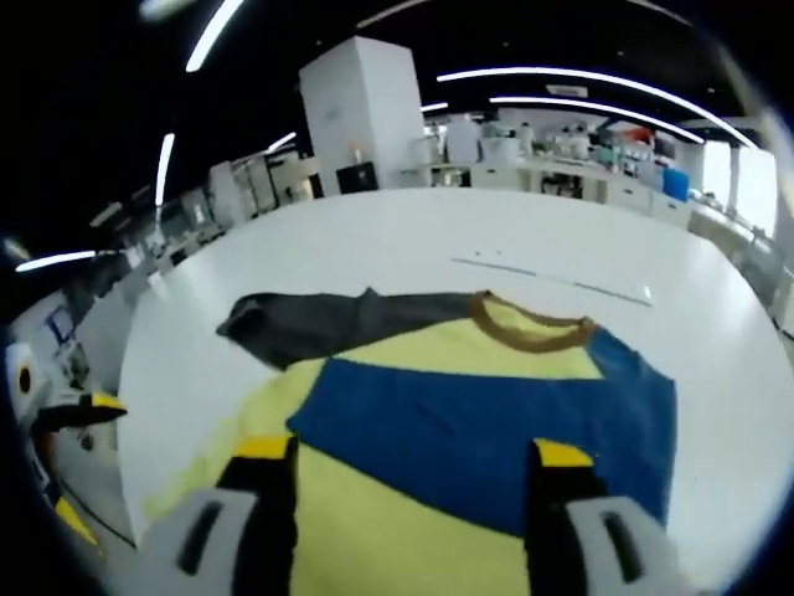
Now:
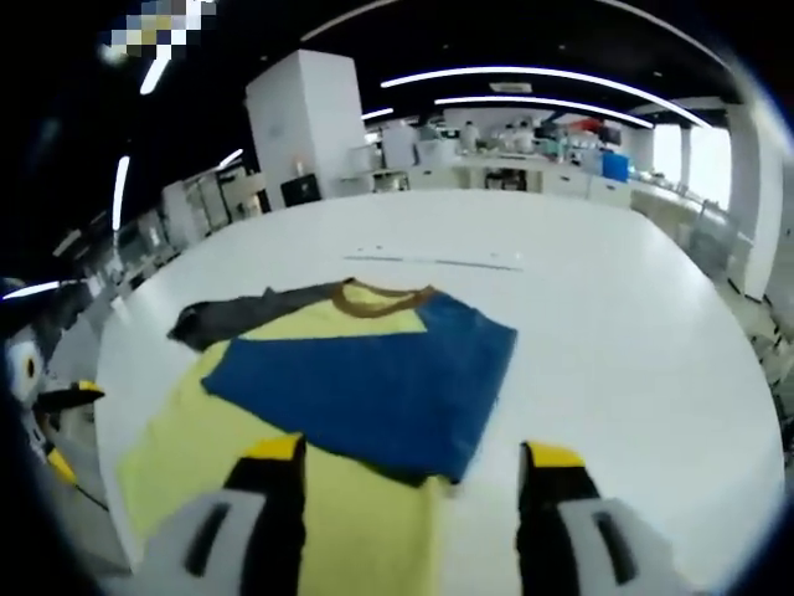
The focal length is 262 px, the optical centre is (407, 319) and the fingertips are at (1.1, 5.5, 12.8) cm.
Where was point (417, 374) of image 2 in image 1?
[607, 436]
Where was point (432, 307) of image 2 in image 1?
[599, 346]
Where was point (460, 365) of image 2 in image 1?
[645, 425]
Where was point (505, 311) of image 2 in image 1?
[653, 353]
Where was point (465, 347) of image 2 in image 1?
[643, 401]
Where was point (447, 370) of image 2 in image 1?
[634, 431]
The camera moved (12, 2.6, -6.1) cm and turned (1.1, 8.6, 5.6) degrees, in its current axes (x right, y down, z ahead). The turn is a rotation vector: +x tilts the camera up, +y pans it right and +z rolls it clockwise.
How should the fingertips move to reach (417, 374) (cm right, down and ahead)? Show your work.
Same point in image 1: (607, 436)
Lens distortion: too large to triangulate
Depth ≈ 20.9 cm
Right of the camera = (x - centre x) * depth / focal length = (417 - 407) * 20.9 / 262 = 0.8 cm
Down from the camera = (y - centre y) * depth / focal length = (374 - 319) * 20.9 / 262 = 4.4 cm
From the fingertips = (right, down, depth) - fingertips = (0.8, 4.4, 20.9) - (1.1, 5.5, 12.8) = (-0.3, -1.1, 8.1) cm
Between the fingers? no
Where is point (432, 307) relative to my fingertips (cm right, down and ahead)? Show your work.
Same point in image 1: (599, 346)
Lens distortion: too large to triangulate
Depth ≈ 28.1 cm
Right of the camera = (x - centre x) * depth / focal length = (432 - 407) * 28.1 / 262 = 2.7 cm
Down from the camera = (y - centre y) * depth / focal length = (307 - 319) * 28.1 / 262 = -1.3 cm
From the fingertips = (right, down, depth) - fingertips = (2.7, -1.3, 28.1) - (1.1, 5.5, 12.8) = (1.6, -6.8, 15.3) cm
Between the fingers? no
